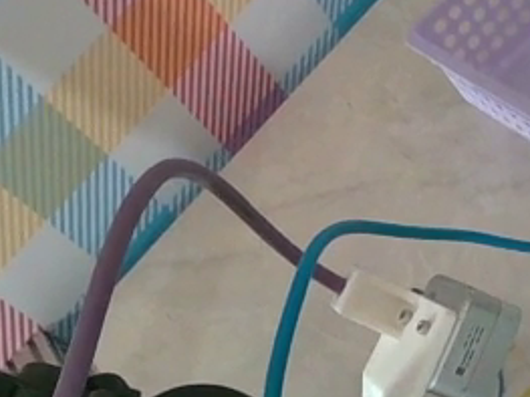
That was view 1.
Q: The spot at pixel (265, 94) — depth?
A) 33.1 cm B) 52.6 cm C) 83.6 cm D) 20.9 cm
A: C
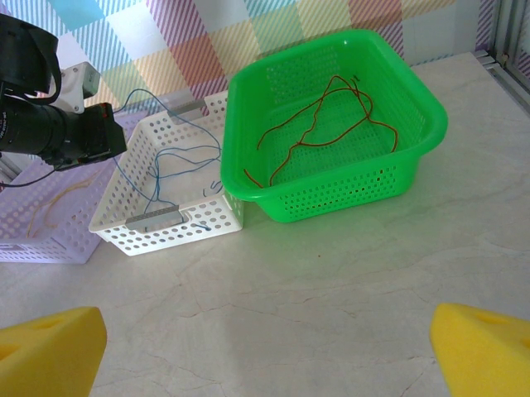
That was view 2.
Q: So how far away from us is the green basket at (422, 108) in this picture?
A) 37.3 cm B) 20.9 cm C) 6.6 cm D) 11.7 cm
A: A
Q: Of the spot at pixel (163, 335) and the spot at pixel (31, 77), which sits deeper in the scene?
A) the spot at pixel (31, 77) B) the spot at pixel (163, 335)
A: B
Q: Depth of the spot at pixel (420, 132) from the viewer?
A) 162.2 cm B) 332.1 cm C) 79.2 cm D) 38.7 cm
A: D
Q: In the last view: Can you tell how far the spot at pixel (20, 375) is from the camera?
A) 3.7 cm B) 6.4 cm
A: B
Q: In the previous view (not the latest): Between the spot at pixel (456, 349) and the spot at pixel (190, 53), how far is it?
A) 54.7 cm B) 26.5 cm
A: A
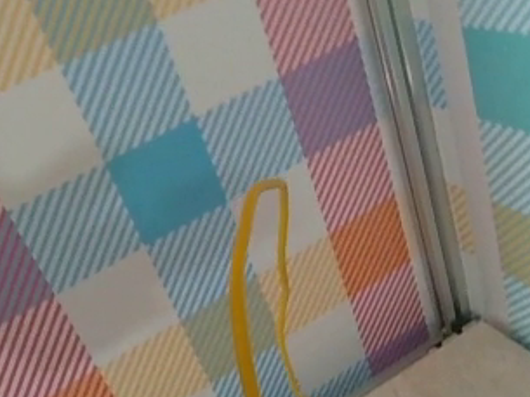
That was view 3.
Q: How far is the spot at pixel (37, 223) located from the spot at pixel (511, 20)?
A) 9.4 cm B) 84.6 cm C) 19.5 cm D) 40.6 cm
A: D
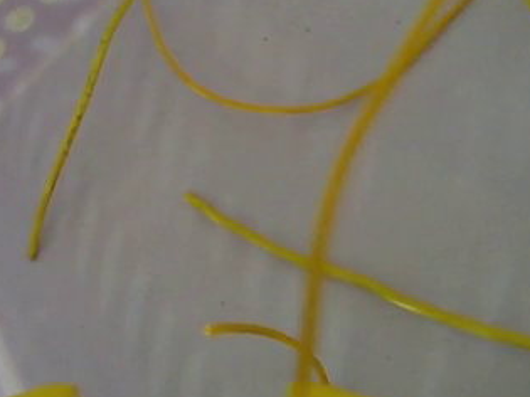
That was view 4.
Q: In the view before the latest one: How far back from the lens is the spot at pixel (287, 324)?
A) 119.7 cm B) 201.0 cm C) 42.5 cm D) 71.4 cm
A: D
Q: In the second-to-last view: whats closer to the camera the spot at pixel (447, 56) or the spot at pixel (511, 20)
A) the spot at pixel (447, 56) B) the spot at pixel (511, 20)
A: B
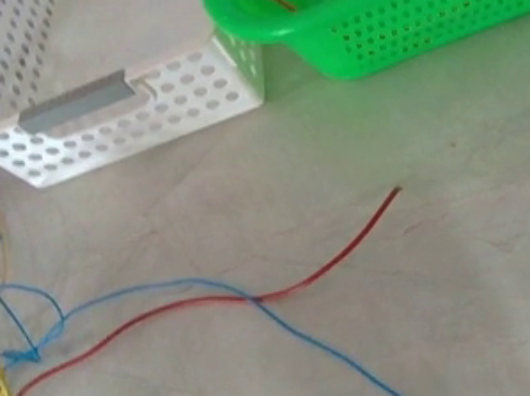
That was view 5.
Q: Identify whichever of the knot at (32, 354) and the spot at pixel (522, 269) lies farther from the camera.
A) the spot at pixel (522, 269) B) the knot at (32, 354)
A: B
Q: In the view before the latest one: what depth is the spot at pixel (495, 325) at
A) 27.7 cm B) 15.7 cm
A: B
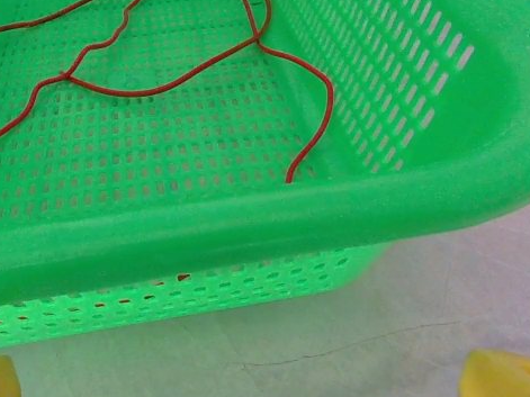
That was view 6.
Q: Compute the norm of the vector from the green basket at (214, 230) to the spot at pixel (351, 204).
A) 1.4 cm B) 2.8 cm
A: B
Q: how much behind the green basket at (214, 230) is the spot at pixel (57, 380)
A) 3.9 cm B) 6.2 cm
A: B
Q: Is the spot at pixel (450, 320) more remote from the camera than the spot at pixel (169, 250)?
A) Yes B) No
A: A
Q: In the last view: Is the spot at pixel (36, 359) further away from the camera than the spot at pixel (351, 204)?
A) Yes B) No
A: A
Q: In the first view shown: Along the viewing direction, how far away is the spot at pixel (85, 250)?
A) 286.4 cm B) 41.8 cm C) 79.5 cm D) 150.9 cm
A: C
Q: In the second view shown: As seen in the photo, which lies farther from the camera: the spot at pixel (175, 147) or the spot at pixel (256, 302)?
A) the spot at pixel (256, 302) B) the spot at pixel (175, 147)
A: B
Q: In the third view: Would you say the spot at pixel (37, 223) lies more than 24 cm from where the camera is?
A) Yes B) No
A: A
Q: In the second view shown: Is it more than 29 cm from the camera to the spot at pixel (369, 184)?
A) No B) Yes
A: B
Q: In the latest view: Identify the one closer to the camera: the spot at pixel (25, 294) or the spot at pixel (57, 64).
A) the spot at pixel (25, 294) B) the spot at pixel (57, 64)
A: A
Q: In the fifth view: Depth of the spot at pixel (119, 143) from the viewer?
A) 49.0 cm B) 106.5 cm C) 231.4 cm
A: A
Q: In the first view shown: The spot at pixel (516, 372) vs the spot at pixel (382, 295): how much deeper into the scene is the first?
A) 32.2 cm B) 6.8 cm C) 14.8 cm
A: C
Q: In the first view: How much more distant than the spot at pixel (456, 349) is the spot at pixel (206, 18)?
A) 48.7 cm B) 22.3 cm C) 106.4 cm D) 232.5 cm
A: A
